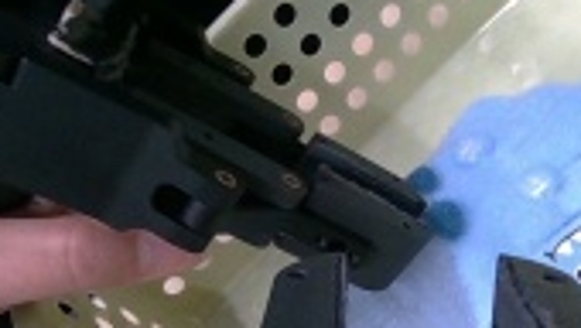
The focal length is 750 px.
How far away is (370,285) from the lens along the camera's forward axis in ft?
0.706

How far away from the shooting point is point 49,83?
6.18 inches

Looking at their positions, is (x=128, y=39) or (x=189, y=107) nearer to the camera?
(x=128, y=39)

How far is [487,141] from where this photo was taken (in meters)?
0.245

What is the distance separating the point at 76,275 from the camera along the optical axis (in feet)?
0.587

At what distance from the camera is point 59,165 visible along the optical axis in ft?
0.535

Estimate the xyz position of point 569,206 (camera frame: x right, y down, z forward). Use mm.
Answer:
(83, 13, 215)

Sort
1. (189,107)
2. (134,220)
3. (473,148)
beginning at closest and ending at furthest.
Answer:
1. (134,220)
2. (189,107)
3. (473,148)

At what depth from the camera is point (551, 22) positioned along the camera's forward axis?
289mm

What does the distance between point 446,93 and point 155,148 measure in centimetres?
16.6

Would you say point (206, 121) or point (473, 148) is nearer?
point (206, 121)

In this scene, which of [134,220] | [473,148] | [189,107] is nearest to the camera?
[134,220]

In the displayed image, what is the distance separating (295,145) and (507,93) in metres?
0.104

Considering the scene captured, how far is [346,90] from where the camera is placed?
299mm

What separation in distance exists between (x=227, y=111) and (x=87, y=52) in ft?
0.173

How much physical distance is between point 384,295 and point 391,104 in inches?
4.22

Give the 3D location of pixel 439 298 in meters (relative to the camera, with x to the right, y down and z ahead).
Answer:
(0.045, 0.040, 0.217)

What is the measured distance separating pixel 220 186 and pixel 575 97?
132mm

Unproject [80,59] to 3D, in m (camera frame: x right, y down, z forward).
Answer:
(-0.045, -0.022, 0.168)

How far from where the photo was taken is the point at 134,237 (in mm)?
180

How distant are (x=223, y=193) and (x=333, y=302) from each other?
88 mm

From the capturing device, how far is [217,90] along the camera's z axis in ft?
0.703
